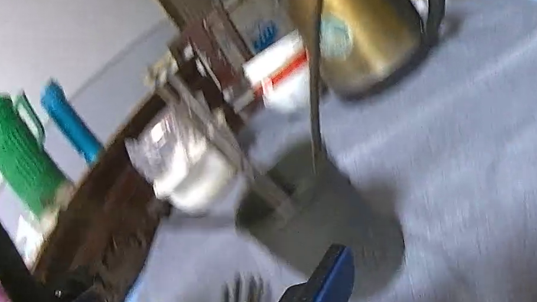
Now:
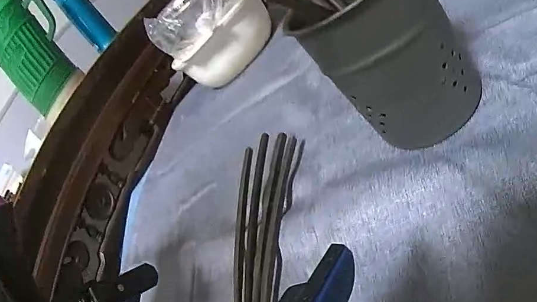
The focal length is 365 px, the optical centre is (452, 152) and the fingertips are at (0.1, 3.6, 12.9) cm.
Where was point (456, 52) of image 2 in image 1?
[372, 231]
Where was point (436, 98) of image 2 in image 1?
[360, 270]
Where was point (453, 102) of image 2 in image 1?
[376, 270]
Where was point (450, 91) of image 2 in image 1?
[369, 261]
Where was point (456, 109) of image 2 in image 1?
[379, 274]
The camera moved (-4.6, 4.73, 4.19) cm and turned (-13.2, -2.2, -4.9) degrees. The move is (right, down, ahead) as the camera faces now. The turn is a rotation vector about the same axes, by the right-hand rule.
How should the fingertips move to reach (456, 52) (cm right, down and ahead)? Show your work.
Same point in image 1: (372, 231)
Lens distortion: small
Corrected for the turn = (372, 231) rotated by (13.2, 2.2, 4.9) degrees = (385, 139)
Shift in y = 139 - 52 = 87 px
Pixels from centre = 139 - 152 = -13 px
Depth = (focal length * move down - pixels from centre * move ahead) / shift = (365 * 4.73 - (-13) * 4.19) / 87 = (1726.45 - (-54.47)) / 87 = 1780.92 / 87 = 20.5 cm
Right of the camera: about 0.2 cm
Down from the camera: about -5.8 cm
Offset = (right, down, depth) - fingertips = (0.2, -5.8, 20.5) - (0.1, 3.6, 12.9) = (0.1, -9.4, 7.6) cm
Is that point where the fingertips would close? no
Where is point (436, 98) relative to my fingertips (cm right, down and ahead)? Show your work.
Same point in image 1: (360, 270)
Lens distortion: too large to triangulate
Depth by eye: about 19.7 cm
Right of the camera = (x - centre x) * depth / focal length = (436 - 452) * 19.7 / 365 = -0.9 cm
Down from the camera = (y - centre y) * depth / focal length = (98 - 152) * 19.7 / 365 = -2.9 cm
Offset = (right, down, depth) - fingertips = (-0.9, -2.9, 19.7) - (0.1, 3.6, 12.9) = (-1.0, -6.5, 6.8) cm
Is that point where the fingertips would close? no
